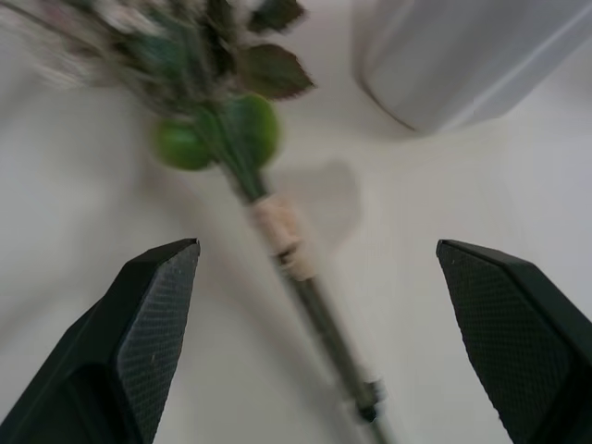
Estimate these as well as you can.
Q: distance from camera to pixel (145, 426)?
Options: 6.6cm | 9.6cm | 20.3cm | 14.0cm
A: 6.6cm
Q: Which is nearer in depth, pixel (519, 424) or pixel (560, 56)?
Options: pixel (560, 56) | pixel (519, 424)
A: pixel (519, 424)
Q: How far is pixel (134, 426) from me, looking through this camera?
Options: 6.3cm | 2.9cm
A: 6.3cm
Q: Can you tell if pixel (514, 408) is more than 20cm away from the camera?
Options: Yes | No
A: No
Q: Verify: pixel (305, 421) has smaller depth from the camera than pixel (496, 363).
Options: No | Yes
A: No
